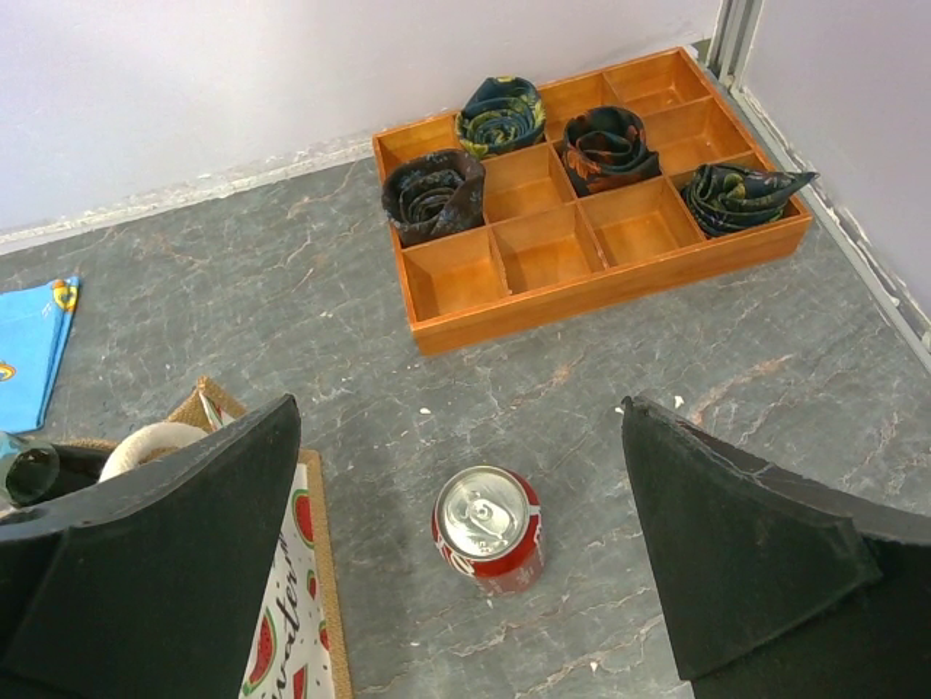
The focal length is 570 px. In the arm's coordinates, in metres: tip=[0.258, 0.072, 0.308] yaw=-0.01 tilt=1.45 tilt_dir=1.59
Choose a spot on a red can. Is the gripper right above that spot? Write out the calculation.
Red can: at (486, 527)
Where the gripper would land: (528, 570)
Offset right in the image: about -0.019 m
Offset up in the image: about 0.018 m
Image right, in the arm's axes = (cos(yaw), sin(yaw)) = (cos(-0.01), sin(-0.01)) = (1.000, -0.010)
Image up, in the arm's axes = (-sin(yaw), cos(yaw)) = (0.010, 1.000)
Move = offset right * image right + offset up * image up = -0.019 * (1.000, -0.010) + 0.018 * (0.010, 1.000) = (-0.019, 0.018) m
New position = tip + move = (0.258, 0.072) + (-0.019, 0.018) = (0.239, 0.090) m
Distance to move = sqrt((-0.019)^2 + 0.018^2) = 0.026 m
Lined up (within 0.02 m)? 0.026 >= 0.02, so no
